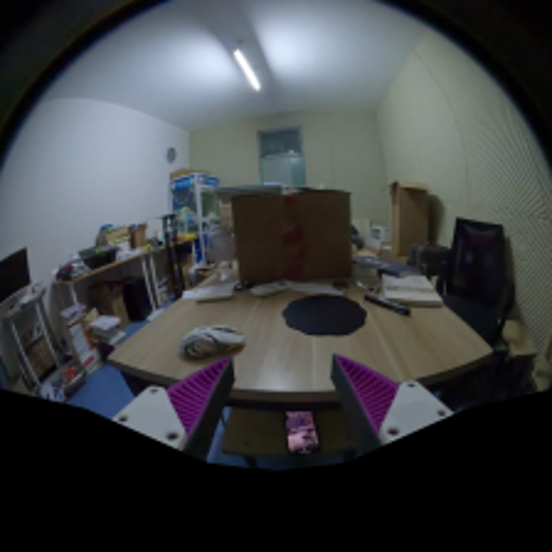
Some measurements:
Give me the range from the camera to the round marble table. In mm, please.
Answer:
There isn't a round marble table in this view.
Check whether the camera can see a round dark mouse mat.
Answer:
yep
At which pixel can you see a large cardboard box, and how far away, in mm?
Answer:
(292, 235), 726 millimeters
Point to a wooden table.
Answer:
(272, 370)
